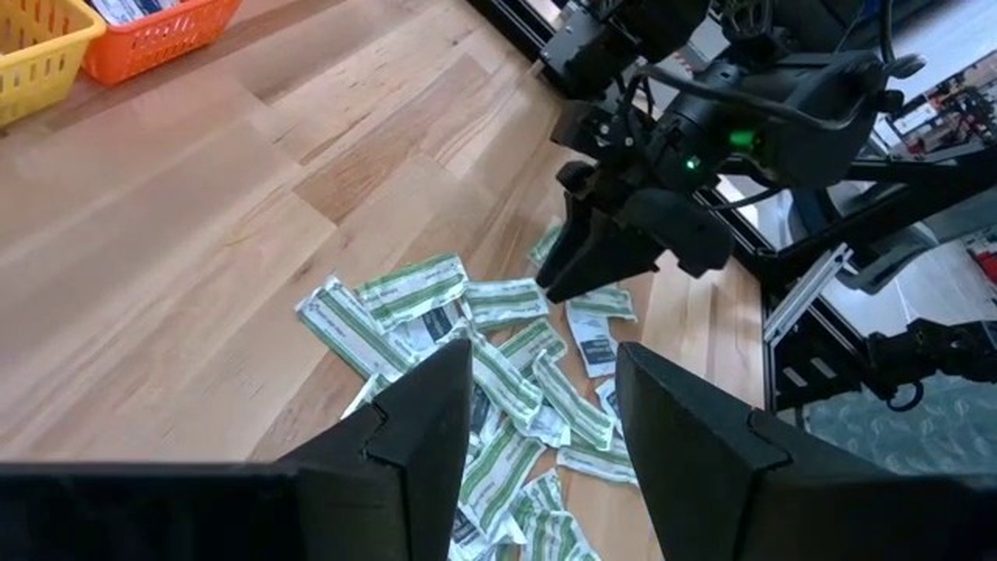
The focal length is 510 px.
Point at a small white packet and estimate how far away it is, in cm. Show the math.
Location: (597, 343)
Edge pixels: (584, 312), (608, 374)
Apparent size = sqrt((608 - 584)**2 + (374 - 312)**2) = 66 px
Physical size ~ 5.7 cm
Distance = focal length * physical size / apparent size = 510 * 5.7 / 66 = 44.0 cm
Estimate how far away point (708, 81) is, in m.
0.345
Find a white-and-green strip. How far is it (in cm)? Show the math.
Location: (589, 421)
Edge pixels: (533, 366), (610, 443)
Apparent size = sqrt((610 - 533)**2 + (443 - 366)**2) = 109 px
Physical size ~ 8.5 cm
Distance = focal length * physical size / apparent size = 510 * 8.5 / 109 = 39.8 cm
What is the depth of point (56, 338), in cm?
22.2
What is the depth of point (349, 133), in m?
0.382
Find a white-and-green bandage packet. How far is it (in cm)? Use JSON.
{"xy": [427, 282], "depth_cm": 35.6}
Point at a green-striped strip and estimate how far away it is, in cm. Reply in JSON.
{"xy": [345, 314], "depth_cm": 31.0}
